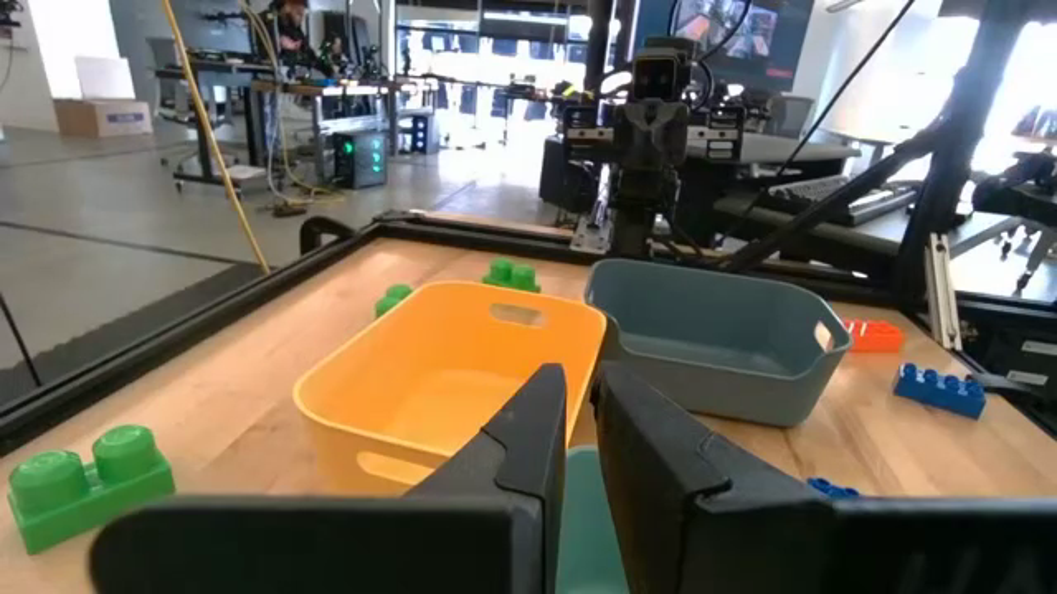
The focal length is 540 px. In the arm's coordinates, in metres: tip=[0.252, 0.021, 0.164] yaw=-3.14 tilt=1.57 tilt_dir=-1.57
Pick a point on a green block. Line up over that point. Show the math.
Green block: at (68, 497)
Going straight down, the gripper lands: below the image
Gap right in the image: about -0.237 m
Gap up in the image: about 0.122 m
Image right, in the arm's axes = (cos(yaw), sin(yaw)) = (cos(-3.14), sin(-3.14)) = (-1.000, -0.002)
Image up, in the arm's axes = (-sin(yaw), cos(yaw)) = (0.002, -1.000)
Move = gap right * image right + gap up * image up = -0.237 * (-1.000, -0.002) + 0.122 * (0.002, -1.000) = (0.237, -0.122) m
New position = tip + move = (0.252, 0.021) + (0.237, -0.122) = (0.489, -0.101) m
Length of the move = sqrt(0.237^2 + (-0.122)^2) = 0.267 m
Lined up to begin with (within 0.02 m)? 0.267 >= 0.02, so no
